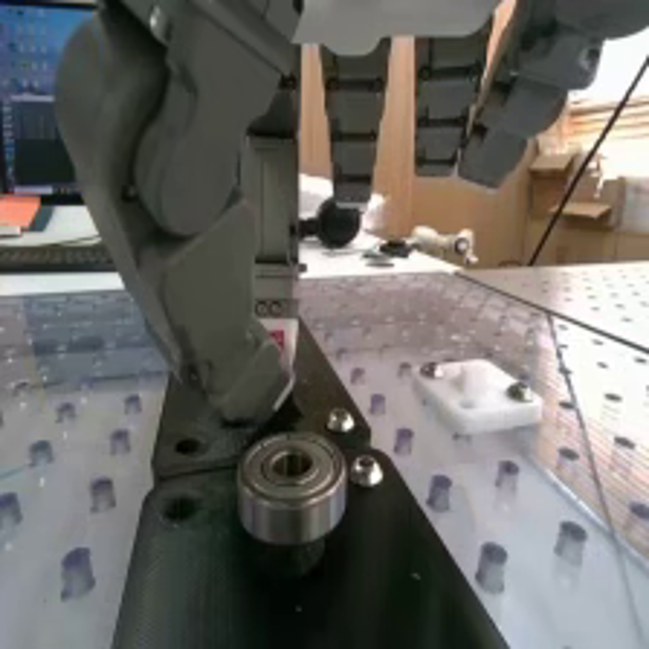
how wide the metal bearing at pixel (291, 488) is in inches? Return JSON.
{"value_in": 0.9}
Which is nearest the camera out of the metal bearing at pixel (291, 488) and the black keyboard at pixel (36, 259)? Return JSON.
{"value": "metal bearing"}
